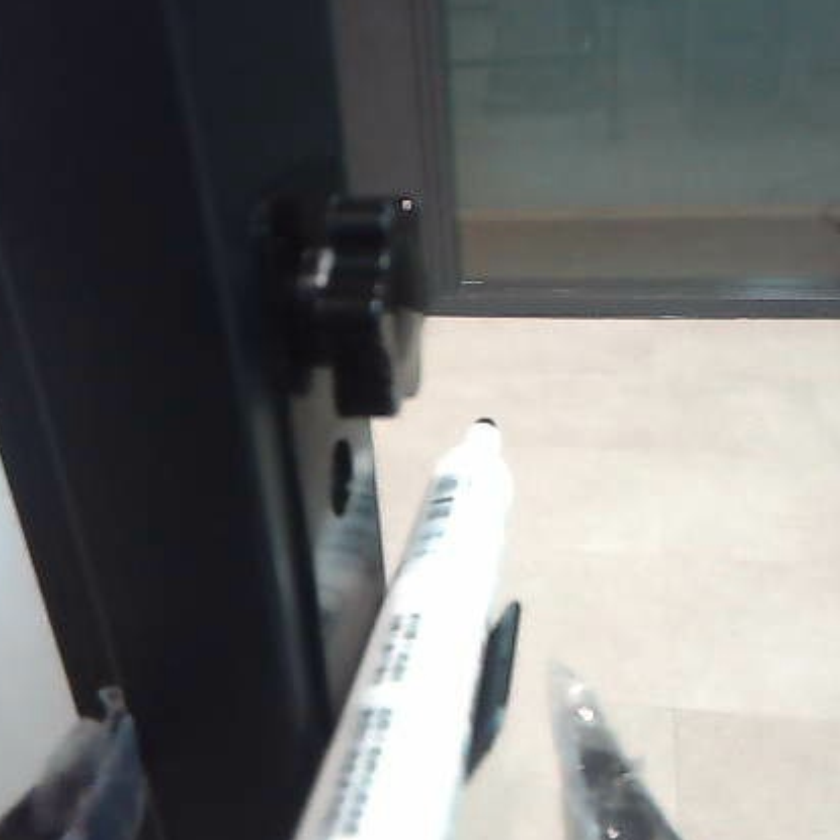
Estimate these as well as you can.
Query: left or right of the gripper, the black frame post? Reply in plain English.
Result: Left, judging by the image.
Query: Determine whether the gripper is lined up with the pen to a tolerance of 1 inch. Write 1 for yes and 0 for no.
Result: 1
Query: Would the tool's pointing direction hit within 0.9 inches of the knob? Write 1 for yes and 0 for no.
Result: 0
